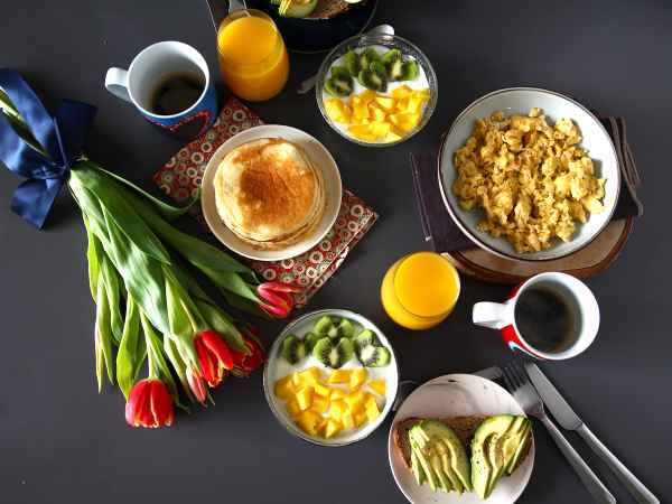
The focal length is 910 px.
> Would the white bowl of scrambled egg seen at column 530, row 175 make it through a 3.4 in-wide passage?
no
> Would the white plate under pancake seen at column 318, row 164 make it through a 3 in-wide passage?
no
> Would the white bowl of yogurt seen at column 309, row 361 make it through a 3 in-wide passage?
no
> Work out how long the slice of brown bread seen at column 454, row 423 is. Reply in plain English.
I'd say 6.0 in.
